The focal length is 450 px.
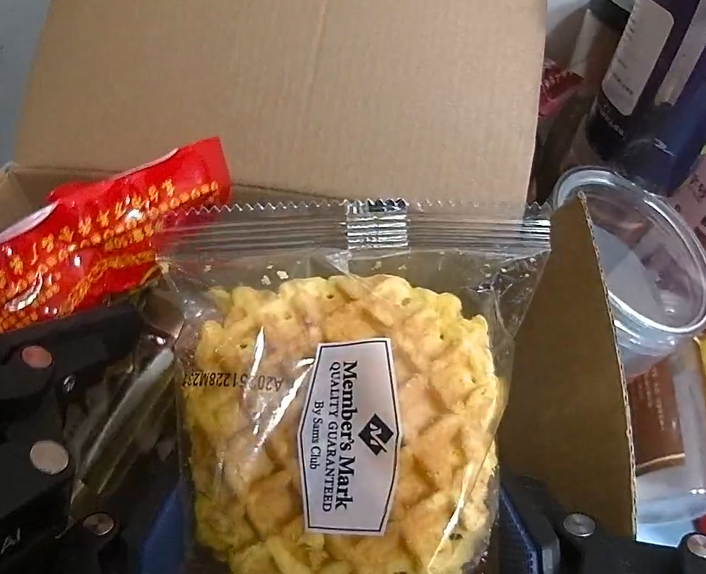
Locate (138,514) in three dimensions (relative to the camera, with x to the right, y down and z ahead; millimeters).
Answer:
(-41, 43, 71)

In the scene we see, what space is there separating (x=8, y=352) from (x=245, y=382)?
2.12 inches

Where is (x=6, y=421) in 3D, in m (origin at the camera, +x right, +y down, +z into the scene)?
(-0.061, 0.023, 0.059)

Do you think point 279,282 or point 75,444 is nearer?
point 279,282

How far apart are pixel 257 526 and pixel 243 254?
0.216 feet

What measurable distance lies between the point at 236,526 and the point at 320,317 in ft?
0.165

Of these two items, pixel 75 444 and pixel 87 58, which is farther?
pixel 87 58

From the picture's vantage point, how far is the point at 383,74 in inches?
5.97

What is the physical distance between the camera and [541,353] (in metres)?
0.133

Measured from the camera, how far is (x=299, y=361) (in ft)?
0.318

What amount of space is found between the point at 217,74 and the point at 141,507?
0.485 feet

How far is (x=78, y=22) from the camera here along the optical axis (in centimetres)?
14.8

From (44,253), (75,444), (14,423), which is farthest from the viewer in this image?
(75,444)

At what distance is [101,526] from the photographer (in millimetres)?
65

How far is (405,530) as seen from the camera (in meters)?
0.077

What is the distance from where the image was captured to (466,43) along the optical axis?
148mm

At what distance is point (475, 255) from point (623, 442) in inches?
2.27

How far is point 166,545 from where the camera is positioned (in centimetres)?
7.1

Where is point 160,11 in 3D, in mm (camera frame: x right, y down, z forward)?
(-78, -115, 148)

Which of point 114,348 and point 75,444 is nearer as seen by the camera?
point 114,348

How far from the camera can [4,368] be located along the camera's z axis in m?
0.066

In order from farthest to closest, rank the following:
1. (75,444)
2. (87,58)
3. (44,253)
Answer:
(87,58), (75,444), (44,253)

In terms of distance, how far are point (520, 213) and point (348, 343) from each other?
55mm
